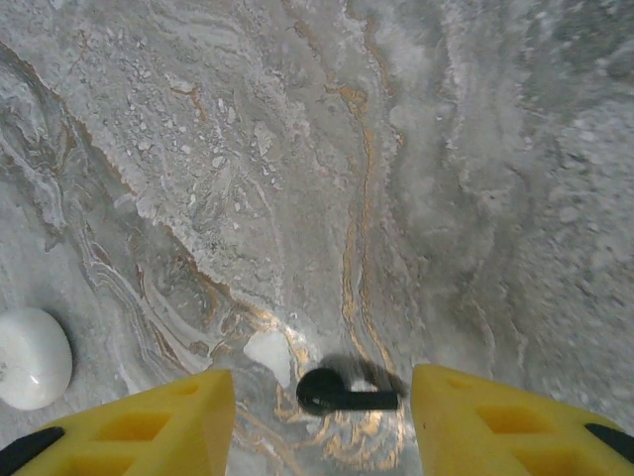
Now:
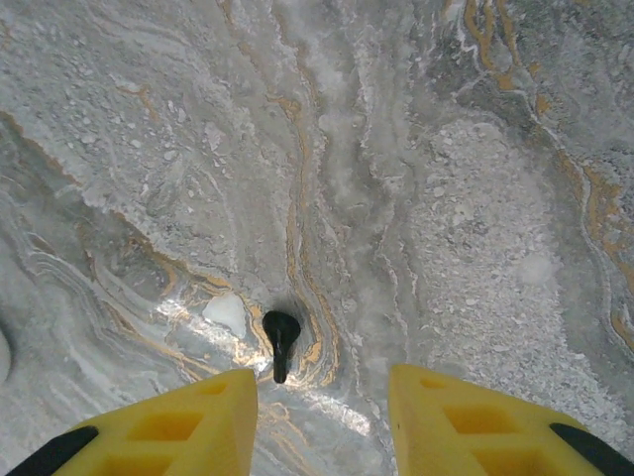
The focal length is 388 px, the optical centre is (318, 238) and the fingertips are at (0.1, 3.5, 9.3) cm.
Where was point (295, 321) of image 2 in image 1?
[350, 377]
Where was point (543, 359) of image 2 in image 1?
out of view
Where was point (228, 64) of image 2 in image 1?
[282, 51]
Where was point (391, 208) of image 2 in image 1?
[490, 236]
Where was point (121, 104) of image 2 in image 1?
[174, 106]
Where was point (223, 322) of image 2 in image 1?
[265, 364]
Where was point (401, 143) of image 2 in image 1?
[509, 141]
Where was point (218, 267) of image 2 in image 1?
[262, 296]
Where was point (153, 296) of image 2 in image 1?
[195, 321]
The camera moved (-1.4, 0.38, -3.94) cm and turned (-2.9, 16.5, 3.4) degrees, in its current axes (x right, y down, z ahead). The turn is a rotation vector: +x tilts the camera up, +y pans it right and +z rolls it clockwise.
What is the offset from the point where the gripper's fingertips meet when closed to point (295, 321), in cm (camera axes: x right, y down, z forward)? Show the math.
In image 1: (350, 377)
Lens distortion: small
Corrected for the turn = (350, 377) rotated by (2.9, -16.5, -3.4) degrees = (245, 358)
Parallax in x = 245 - 295 = -50 px
Pixels from centre = 245 - 318 = -73 px
Depth = (focal length * move right - pixels from centre * move ahead) / parallax = (388 * (-1.4) - (-73) * (-3.94)) / (-50) = (-543.2 - 287.62) / (-50) = -830.82 / (-50) = 16.6 cm
Right of the camera = (x - centre x) * depth / focal length = (295 - 318) * 16.6 / 388 = -1.0 cm
Down from the camera = (y - centre y) * depth / focal length = (321 - 238) * 16.6 / 388 = 3.6 cm
From the fingertips = (right, down, depth) - fingertips = (-1.0, 3.6, 16.6) - (0.1, 3.5, 9.3) = (-1.1, 0.1, 7.3) cm
Between the fingers? no
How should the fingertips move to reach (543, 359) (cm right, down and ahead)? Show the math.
In image 1: out of view, so can't triangulate
Depth ≈ 15.3 cm
Right of the camera = (x - centre x) * depth / focal length = (543 - 318) * 15.3 / 388 = 8.9 cm
Down from the camera = (y - centre y) * depth / focal length = (359 - 238) * 15.3 / 388 = 4.8 cm
From the fingertips = (right, down, depth) - fingertips = (8.9, 4.8, 15.3) - (0.1, 3.5, 9.3) = (8.8, 1.3, 6.0) cm
Between the fingers? no
